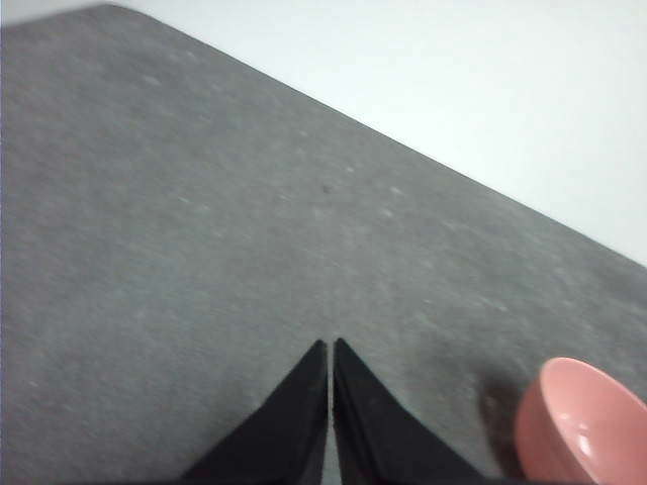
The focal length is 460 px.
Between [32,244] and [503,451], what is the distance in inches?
12.28

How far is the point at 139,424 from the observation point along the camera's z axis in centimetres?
20.5

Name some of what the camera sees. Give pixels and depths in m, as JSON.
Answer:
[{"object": "red bowl", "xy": [583, 425], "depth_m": 0.328}]

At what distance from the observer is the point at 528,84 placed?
0.671 meters

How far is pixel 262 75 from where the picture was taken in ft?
2.176

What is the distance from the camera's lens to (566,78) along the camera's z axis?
2.187 feet

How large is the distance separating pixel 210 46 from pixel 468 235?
440 mm

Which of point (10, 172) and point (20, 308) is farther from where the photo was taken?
point (10, 172)

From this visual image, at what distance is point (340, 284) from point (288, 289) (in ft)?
0.164

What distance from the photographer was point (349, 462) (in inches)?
3.74

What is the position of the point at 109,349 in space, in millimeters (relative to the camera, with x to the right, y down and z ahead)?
(-108, 52, 226)

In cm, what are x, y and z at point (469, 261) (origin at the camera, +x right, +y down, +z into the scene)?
(15.2, 2.0, 50.6)

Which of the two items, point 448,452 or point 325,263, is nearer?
point 448,452

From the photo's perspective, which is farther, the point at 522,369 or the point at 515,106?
the point at 515,106

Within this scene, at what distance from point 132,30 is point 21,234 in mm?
406

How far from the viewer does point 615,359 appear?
491 mm

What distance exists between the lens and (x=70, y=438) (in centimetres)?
18.8

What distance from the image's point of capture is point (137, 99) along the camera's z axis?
0.432 m
